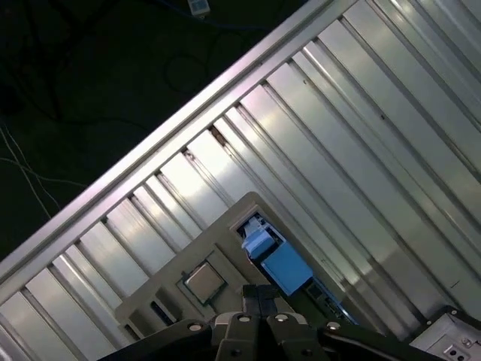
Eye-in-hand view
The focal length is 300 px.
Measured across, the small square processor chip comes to 34 mm.
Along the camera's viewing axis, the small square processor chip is 319 mm out.
